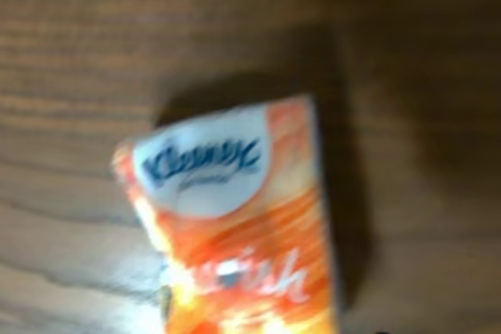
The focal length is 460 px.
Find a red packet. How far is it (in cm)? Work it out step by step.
Location: (219, 175)
Opposite edges: (165, 259), (328, 237)
Size in the image = sqrt((328 - 165)^2 + (259 - 237)^2) = 164 px
Actual size ≈ 4.3 cm
Distance = focal length * actual size / size in the image = 460 * 4.3 / 164 = 12.1 cm
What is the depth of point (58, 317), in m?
0.177
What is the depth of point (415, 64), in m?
0.124
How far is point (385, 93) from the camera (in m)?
0.128
